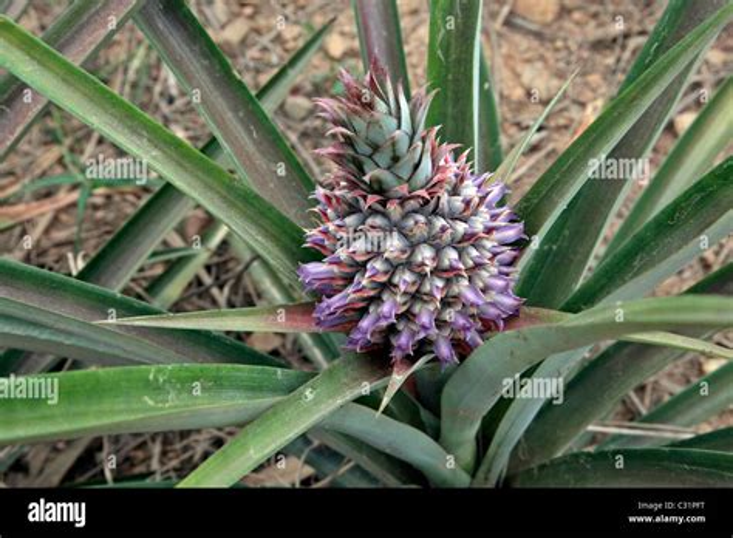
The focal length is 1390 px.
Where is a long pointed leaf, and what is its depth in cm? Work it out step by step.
Pixel: (235, 319)
Edge pixels: (105, 322), (313, 317)
Size in pixels = √((313 − 105)² + (322 − 317)²) = 208 px
True size ≈ 10.5 cm
Distance from the camera = focal length × true size ÷ size in pixels = 1390 × 10.5 ÷ 208 = 70.2 cm
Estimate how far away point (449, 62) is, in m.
0.757
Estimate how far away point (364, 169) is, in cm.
69.6
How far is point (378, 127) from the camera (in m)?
0.677
